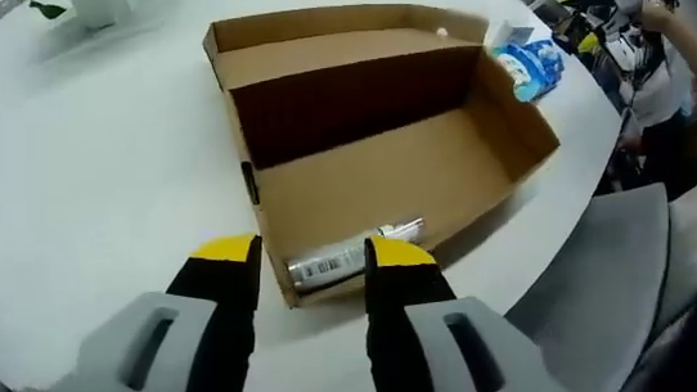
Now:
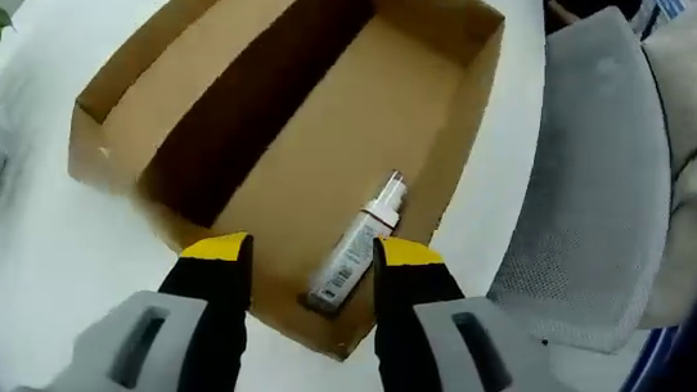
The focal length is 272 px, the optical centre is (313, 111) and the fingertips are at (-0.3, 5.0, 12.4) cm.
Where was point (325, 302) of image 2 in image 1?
[302, 280]
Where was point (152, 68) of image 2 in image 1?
[276, 44]
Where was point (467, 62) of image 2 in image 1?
[515, 175]
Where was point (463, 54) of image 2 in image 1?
[515, 167]
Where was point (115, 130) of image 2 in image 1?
[231, 61]
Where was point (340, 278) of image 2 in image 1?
[326, 265]
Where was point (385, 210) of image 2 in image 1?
[394, 237]
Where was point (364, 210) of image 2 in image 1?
[380, 229]
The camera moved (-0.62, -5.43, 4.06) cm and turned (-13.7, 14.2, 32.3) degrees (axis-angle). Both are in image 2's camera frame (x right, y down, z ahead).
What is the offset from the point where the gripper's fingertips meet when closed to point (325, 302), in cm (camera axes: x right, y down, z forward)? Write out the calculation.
Match in image 1: (302, 280)
Lens distortion: too large to triangulate
Depth by eye ≈ 15.3 cm
Right of the camera ≈ 0.8 cm
Down from the camera ≈ 13.1 cm
Offset = (right, down, depth) - fingertips = (0.8, 13.1, 15.3) - (-0.3, 5.0, 12.4) = (1.1, 8.1, 2.9) cm
Is that point where the fingertips would close? no
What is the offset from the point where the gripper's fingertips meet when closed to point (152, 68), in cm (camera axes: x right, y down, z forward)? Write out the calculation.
Match in image 1: (276, 44)
Lens distortion: too large to triangulate
Depth by eye ≈ 24.0 cm
Right of the camera ≈ -16.6 cm
Down from the camera ≈ -4.4 cm
Offset = (right, down, depth) - fingertips = (-16.6, -4.4, 24.0) - (-0.3, 5.0, 12.4) = (-16.3, -9.4, 11.6) cm
Is that point where the fingertips would close? no
